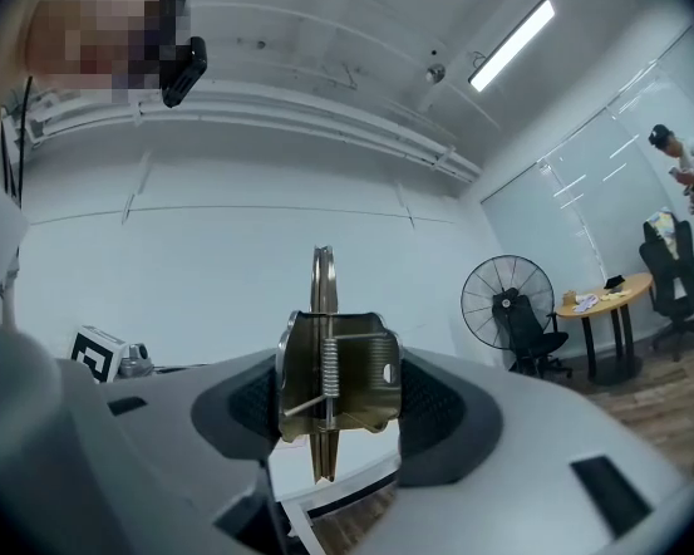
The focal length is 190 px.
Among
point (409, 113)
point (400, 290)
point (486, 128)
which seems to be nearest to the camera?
point (400, 290)

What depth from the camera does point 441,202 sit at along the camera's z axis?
2610 millimetres

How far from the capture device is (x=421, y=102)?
195.4 cm

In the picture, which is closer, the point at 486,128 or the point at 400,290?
the point at 400,290

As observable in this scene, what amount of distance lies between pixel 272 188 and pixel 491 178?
123.48 inches

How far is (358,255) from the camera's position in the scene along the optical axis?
1579 millimetres

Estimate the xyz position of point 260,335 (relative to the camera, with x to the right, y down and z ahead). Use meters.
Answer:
(-0.518, 0.358, 1.072)

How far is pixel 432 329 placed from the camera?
1656 mm

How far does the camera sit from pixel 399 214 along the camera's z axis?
80.03 inches

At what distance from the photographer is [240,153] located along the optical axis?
1415mm

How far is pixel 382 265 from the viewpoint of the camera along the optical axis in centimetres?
165.5

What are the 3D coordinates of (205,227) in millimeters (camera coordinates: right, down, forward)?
(-987, -327, 1107)

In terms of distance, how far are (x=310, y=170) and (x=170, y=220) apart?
4.338 ft

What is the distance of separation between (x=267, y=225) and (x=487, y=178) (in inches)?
127.73

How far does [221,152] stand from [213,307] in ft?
4.608

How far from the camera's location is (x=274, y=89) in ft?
3.156

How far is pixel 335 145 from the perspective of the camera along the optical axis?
6.682 feet

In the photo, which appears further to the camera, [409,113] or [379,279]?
[409,113]

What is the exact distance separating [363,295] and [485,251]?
2425mm

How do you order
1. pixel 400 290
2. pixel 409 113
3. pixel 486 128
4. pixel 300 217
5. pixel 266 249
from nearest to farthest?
pixel 266 249
pixel 300 217
pixel 400 290
pixel 409 113
pixel 486 128

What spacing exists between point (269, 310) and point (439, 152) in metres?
2.492

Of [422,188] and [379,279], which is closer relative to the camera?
[379,279]

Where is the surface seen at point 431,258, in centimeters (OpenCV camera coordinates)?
(93.3, -20.6, 199.8)
